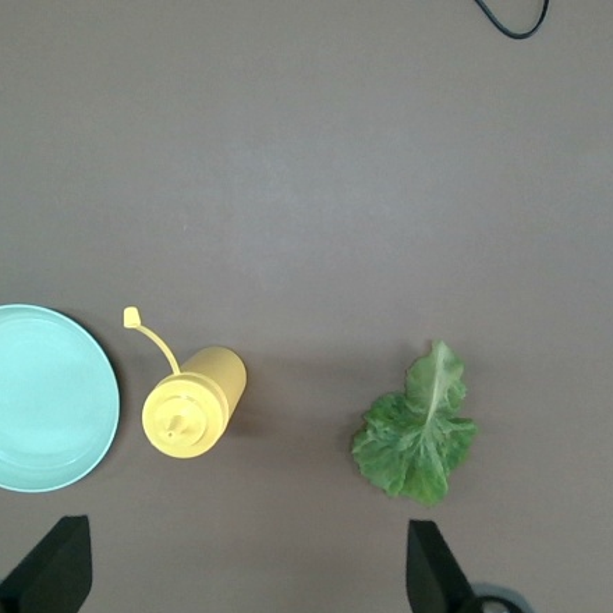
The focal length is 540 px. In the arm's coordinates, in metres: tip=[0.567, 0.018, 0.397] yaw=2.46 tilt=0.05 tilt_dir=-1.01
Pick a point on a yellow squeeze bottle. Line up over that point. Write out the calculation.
Yellow squeeze bottle: pixel (185, 414)
Going straight down, the gripper lands at: (293, 355)
Offset right in the picture ~ -0.075 m
Offset up in the picture ~ -0.019 m
Picture right, in the arm's axes = (cos(yaw), sin(yaw)) = (cos(2.46), sin(2.46)) = (-0.777, 0.630)
Picture up, in the arm's axes = (-sin(yaw), cos(yaw)) = (-0.630, -0.777)
Move = offset right * picture right + offset up * picture up = -0.075 * (-0.777, 0.630) + (-0.019) * (-0.630, -0.777) = (0.070, -0.032) m
Goal = tip + move = (0.567, 0.018) + (0.070, -0.032) = (0.637, -0.014) m
Length of the move = sqrt(0.070**2 + (-0.032)**2) = 0.077 m
Lined up already (within 0.02 m)? 0.077 >= 0.02, so no
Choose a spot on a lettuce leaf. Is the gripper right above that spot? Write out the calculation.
Lettuce leaf: pixel (413, 439)
Going straight down, the gripper lands at: (293, 355)
Offset right in the picture ~ 0.121 m
Offset up in the picture ~ -0.086 m
Picture right, in the arm's axes = (cos(yaw), sin(yaw)) = (cos(2.46), sin(2.46)) = (-0.777, 0.630)
Picture up, in the arm's axes = (-sin(yaw), cos(yaw)) = (-0.630, -0.777)
Move = offset right * picture right + offset up * picture up = 0.121 * (-0.777, 0.630) + (-0.086) * (-0.630, -0.777) = (-0.040, 0.143) m
Goal = tip + move = (0.567, 0.018) + (-0.040, 0.143) = (0.527, 0.161) m
Length of the move = sqrt((-0.040)**2 + 0.143**2) = 0.148 m
Lined up (within 0.02 m)? 0.148 >= 0.02, so no
